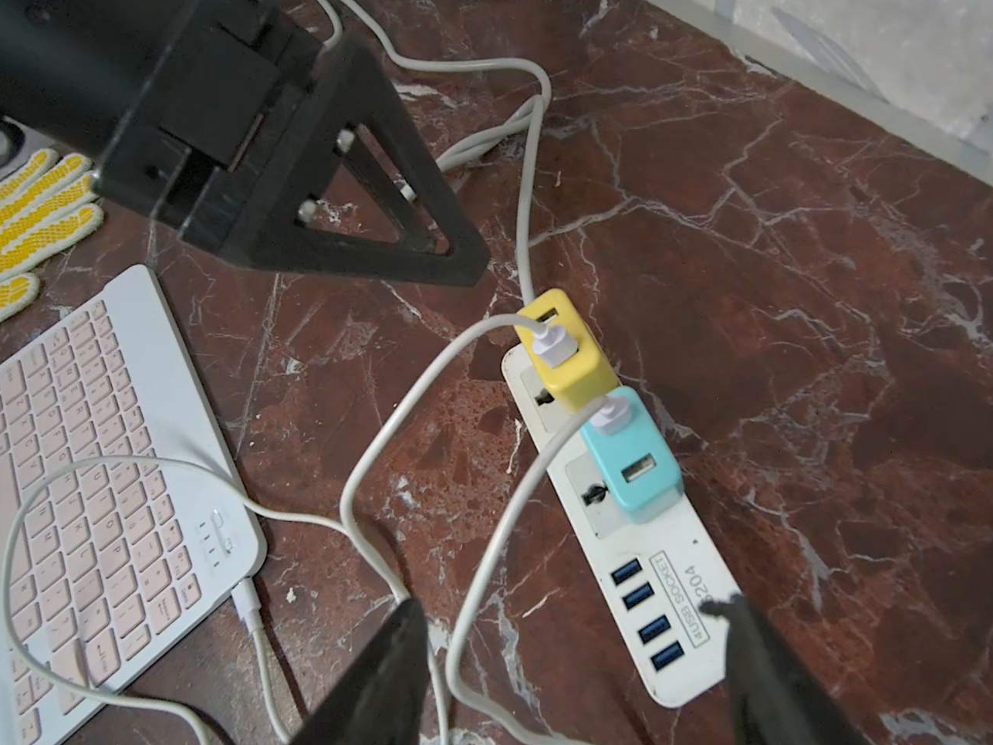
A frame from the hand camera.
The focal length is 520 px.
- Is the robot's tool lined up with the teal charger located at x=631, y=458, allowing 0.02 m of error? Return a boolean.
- False
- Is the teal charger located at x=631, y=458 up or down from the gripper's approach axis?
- Down.
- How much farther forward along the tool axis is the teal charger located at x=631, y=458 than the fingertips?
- Approximately 8.4 cm.
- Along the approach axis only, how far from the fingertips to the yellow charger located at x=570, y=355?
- Approximately 11.5 cm.
